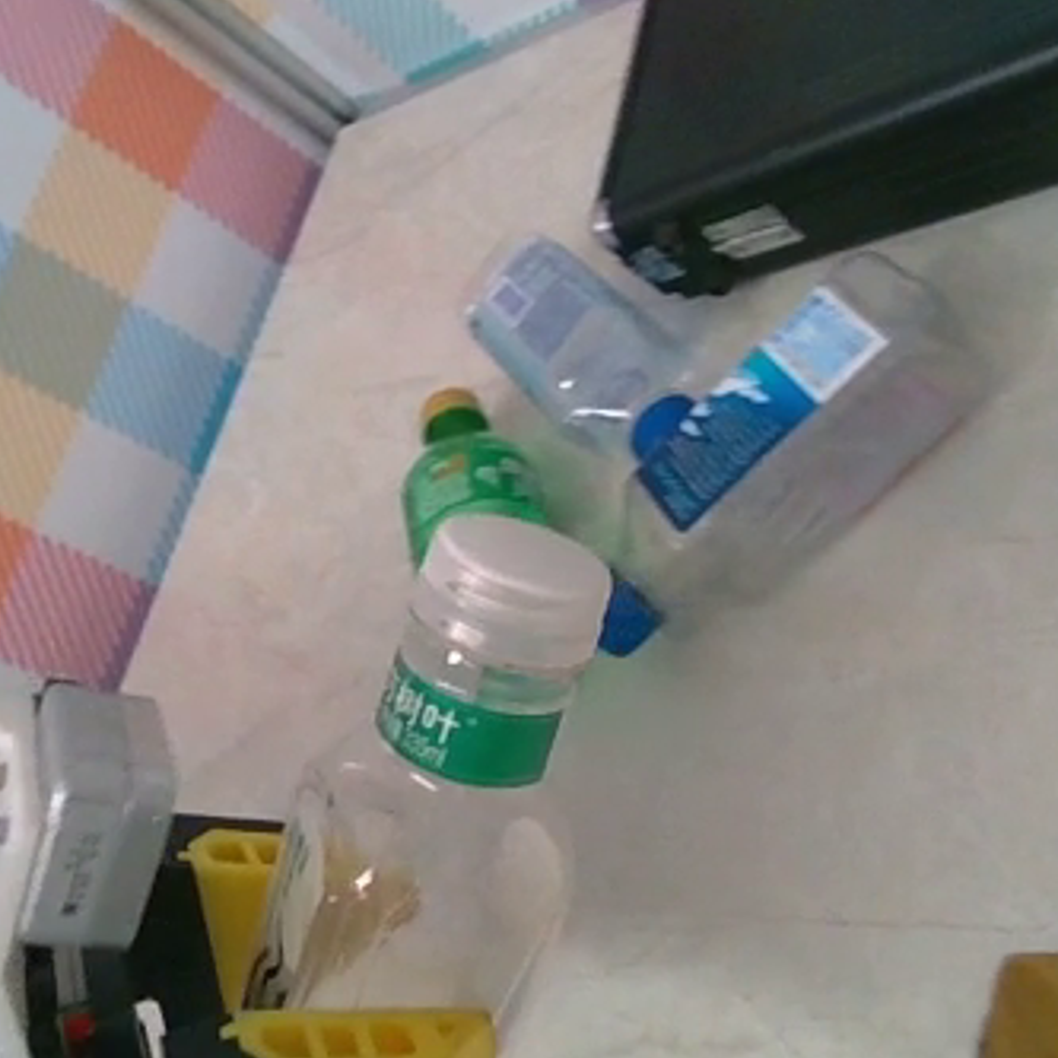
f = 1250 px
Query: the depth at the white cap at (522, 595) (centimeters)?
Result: 25.4 centimeters
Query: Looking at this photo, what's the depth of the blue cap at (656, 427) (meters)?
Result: 0.467 meters
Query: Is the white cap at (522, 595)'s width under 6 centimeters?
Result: Yes
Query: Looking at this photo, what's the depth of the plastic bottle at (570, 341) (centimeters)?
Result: 50.1 centimeters
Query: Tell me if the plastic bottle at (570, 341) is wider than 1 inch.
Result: Yes
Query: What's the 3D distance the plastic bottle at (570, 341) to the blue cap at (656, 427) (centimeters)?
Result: 5.8 centimeters
